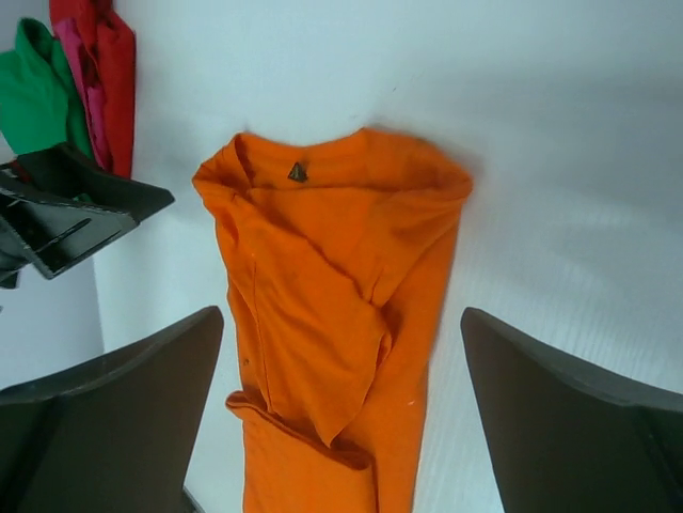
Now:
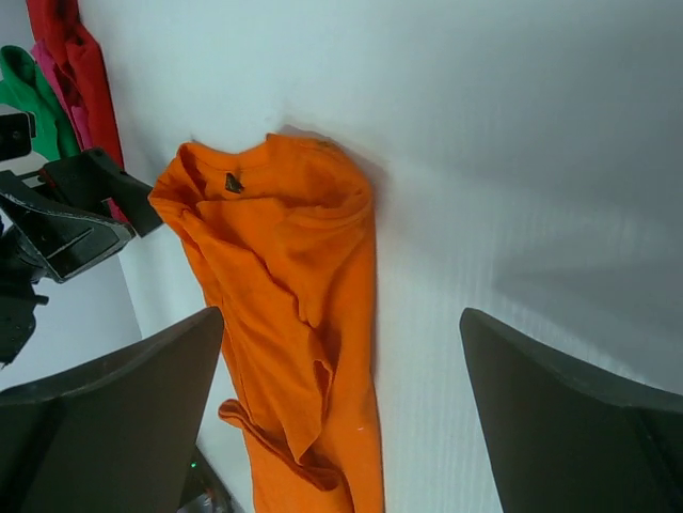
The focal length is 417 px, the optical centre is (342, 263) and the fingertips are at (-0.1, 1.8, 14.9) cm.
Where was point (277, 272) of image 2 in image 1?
[336, 257]
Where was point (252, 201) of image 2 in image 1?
[319, 190]
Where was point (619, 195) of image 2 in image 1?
out of view
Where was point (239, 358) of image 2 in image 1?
[264, 346]
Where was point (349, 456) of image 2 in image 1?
[387, 436]
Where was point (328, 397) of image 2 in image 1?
[376, 376]
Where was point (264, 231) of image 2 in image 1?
[328, 218]
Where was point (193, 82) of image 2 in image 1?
[258, 77]
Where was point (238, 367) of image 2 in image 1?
[262, 355]
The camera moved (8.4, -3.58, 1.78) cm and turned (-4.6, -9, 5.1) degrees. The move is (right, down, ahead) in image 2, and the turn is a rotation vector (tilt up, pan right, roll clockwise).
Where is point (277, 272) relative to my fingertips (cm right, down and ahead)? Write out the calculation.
In image 1: (336, 257)
Lens distortion: small
Corrected for the turn = (336, 257) rotated by (4.6, 9, -5.1) degrees = (400, 221)
Shift in x = 400 - 277 = 123 px
Pixels from centre = 400 - 342 = 58 px
Depth = (focal length * move right - pixels from centre * move ahead) / shift = (417 * 8.4 - 58 * 1.78) / 123 = (3502.8 - 103.24) / 123 = 3399.56 / 123 = 27.6 cm
Right of the camera = (x - centre x) * depth / focal length = (277 - 342) * 27.6 / 417 = -4.3 cm
Down from the camera = (y - centre y) * depth / focal length = (272 - 263) * 27.6 / 417 = 0.6 cm
From the fingertips = (right, down, depth) - fingertips = (-4.3, 0.6, 27.6) - (-0.1, 1.8, 14.9) = (-4.2, -1.2, 12.7) cm
Between the fingers? no
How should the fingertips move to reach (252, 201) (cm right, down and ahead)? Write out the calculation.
In image 1: (319, 190)
Lens distortion: small
Corrected for the turn = (319, 190) rotated by (4.6, 9, -5.1) degrees = (377, 154)
Shift in x = 377 - 252 = 125 px
Pixels from centre = 377 - 342 = 35 px
Depth = (focal length * move right - pixels from centre * move ahead) / shift = (417 * 8.4 - 35 * 1.78) / 125 = (3502.8 - 62.3) / 125 = 3440.5 / 125 = 27.5 cm
Right of the camera = (x - centre x) * depth / focal length = (252 - 342) * 27.5 / 417 = -5.9 cm
Down from the camera = (y - centre y) * depth / focal length = (201 - 263) * 27.5 / 417 = -4.1 cm
From the fingertips = (right, down, depth) - fingertips = (-5.9, -4.1, 27.5) - (-0.1, 1.8, 14.9) = (-5.8, -5.9, 12.6) cm
Between the fingers? no
